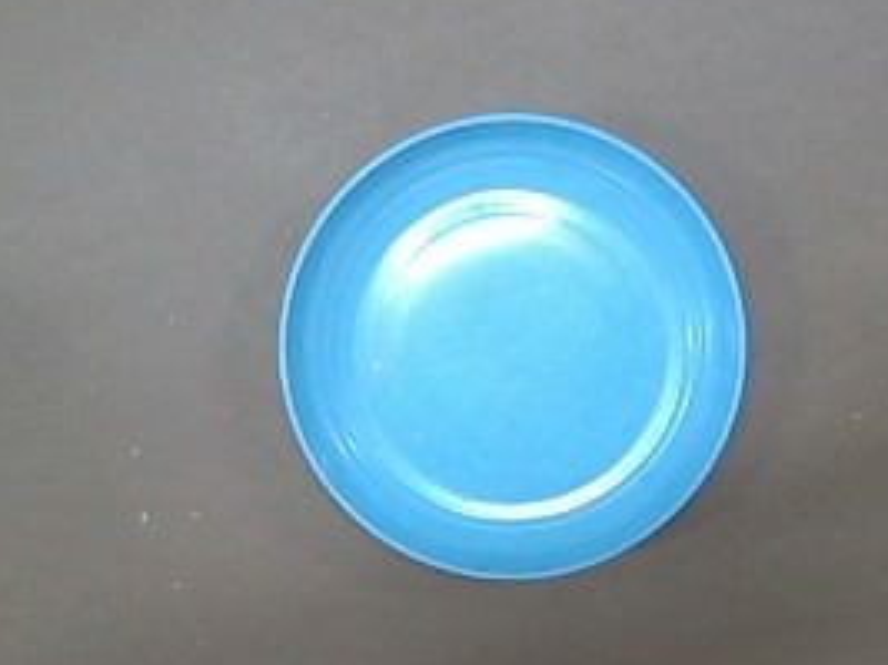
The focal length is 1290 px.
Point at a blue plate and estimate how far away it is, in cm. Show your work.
Location: (510, 330)
Edges: (281, 345), (743, 345)
Size in pixels = 743 - 281 = 462 px
Real size ~ 19.8 cm
Distance = focal length * real size / size in pixels = 1290 * 19.8 / 462 = 55.3 cm
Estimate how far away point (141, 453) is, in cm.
57.2
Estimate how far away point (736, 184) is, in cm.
56.8
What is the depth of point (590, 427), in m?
0.57
